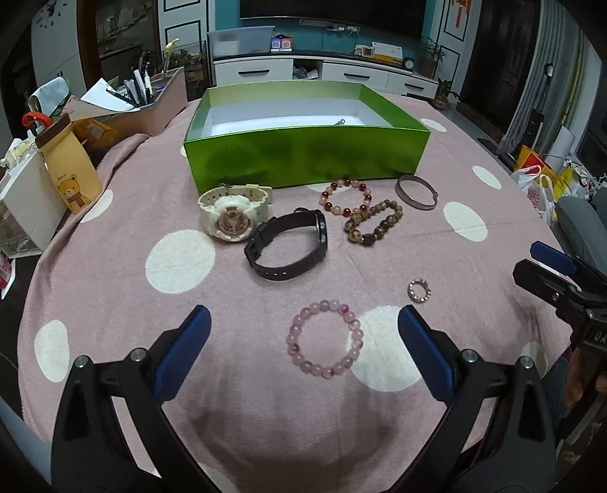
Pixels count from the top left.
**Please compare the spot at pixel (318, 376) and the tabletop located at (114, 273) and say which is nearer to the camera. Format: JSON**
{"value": "spot at pixel (318, 376)"}

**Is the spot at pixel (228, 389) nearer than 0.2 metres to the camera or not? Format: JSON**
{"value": true}

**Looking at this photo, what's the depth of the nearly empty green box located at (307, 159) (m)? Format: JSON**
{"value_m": 0.231}

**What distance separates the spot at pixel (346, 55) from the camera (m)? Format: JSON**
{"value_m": 1.466}

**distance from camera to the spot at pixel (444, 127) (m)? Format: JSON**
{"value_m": 0.452}

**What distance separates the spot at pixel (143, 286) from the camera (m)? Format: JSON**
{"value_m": 0.169}

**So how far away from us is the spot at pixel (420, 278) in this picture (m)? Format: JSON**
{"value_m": 0.192}

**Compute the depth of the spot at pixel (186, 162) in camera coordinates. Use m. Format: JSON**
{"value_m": 0.283}

